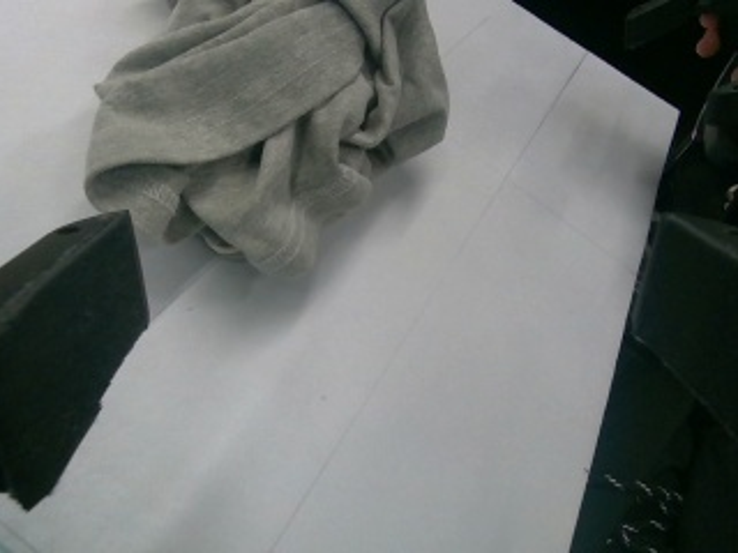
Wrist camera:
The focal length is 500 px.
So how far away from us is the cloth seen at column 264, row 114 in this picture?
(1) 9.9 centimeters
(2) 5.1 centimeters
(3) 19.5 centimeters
3
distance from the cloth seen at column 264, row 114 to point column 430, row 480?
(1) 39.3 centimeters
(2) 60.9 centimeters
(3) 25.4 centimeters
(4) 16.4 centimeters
4
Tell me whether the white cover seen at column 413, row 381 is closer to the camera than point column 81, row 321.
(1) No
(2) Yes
1
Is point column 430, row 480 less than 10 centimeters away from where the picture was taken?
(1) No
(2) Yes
1
